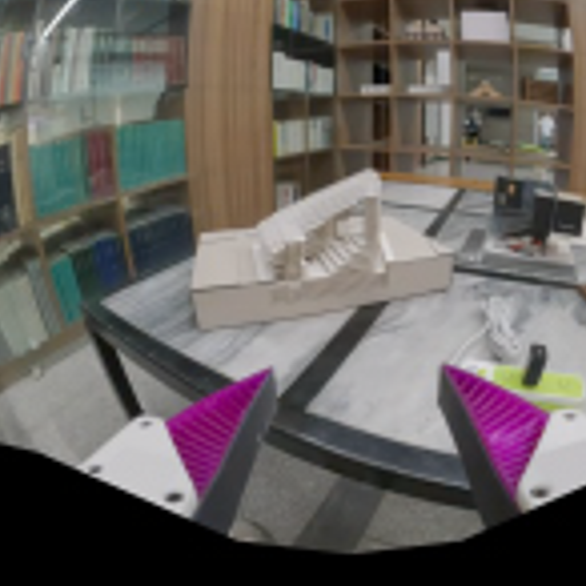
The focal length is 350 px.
how far away is the white architectural model at (295, 262) from the camera in this shot -> 0.64 meters
I'm trying to figure out how much farther back the spot at (74, 327) is than the small dark monitor at (535, 206). Any idea? -> 0.59 meters
Of the two, the spot at (563, 62) and the spot at (403, 34), which is closest to the camera? -> the spot at (563, 62)
depth from camera for the spot at (379, 315) -> 0.68 meters
